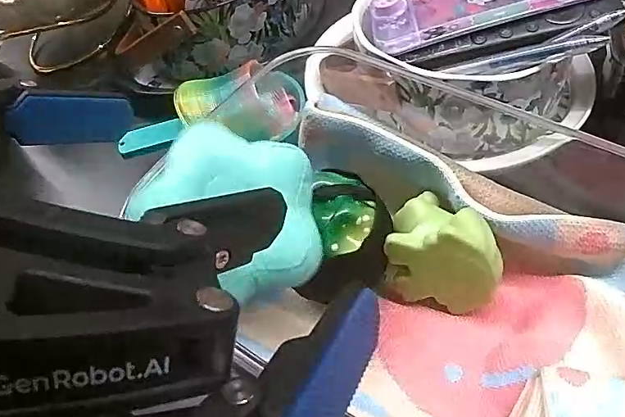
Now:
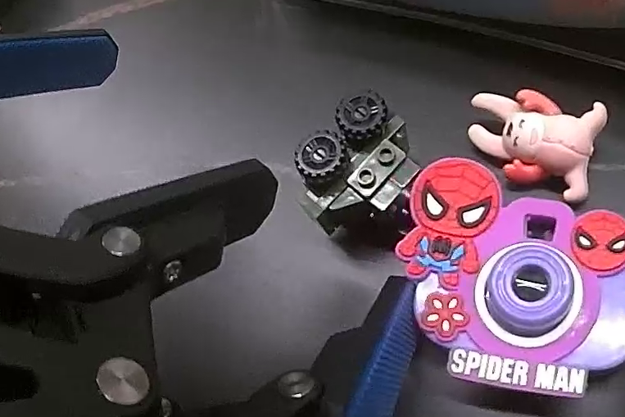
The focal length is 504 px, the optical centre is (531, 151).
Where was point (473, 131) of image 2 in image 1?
out of view
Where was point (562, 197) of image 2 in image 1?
out of view
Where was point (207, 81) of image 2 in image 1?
out of view
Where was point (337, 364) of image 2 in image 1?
on the gripper
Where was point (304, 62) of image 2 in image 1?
out of view
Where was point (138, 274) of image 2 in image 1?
on the gripper
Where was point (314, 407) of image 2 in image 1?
on the gripper
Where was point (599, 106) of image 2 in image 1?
out of view
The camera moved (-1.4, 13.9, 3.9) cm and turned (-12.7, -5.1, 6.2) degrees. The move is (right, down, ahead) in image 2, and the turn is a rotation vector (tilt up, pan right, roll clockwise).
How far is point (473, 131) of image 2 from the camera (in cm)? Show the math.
In image 1: out of view, so can't triangulate
Depth by eye ≈ 15.1 cm
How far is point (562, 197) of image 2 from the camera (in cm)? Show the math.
In image 1: out of view, so can't triangulate
Depth by eye ≈ 14.6 cm
